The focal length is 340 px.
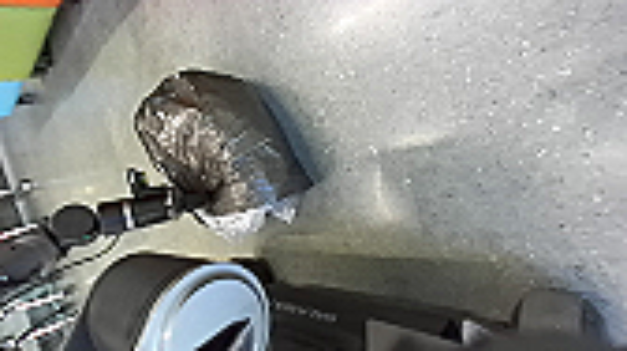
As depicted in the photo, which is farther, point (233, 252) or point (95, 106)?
point (95, 106)

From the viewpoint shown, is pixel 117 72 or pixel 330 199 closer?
pixel 330 199

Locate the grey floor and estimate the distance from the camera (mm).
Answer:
(449, 113), 443 mm

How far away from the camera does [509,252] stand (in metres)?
0.435

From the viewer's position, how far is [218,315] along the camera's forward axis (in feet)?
1.034

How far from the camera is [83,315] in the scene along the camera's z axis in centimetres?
35.7

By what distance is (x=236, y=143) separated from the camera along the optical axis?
0.565 meters

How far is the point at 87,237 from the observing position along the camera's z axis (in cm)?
53.8

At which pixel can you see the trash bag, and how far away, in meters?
(225, 140), 0.567 meters

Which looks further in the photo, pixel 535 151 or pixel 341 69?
pixel 341 69

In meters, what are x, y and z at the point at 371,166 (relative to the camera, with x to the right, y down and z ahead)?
(0.093, -0.015, 0.537)

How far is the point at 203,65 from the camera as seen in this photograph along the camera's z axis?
0.751 meters

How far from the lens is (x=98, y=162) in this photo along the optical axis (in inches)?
52.94

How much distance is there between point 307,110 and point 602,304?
18.74 inches

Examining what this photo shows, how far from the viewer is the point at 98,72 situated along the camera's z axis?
1.124 meters

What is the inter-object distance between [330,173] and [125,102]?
0.807 m

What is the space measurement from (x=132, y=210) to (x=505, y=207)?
561 millimetres

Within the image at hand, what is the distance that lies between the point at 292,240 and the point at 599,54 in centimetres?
55.2

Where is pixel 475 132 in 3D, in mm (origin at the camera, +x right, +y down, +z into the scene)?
(207, -55, 428)
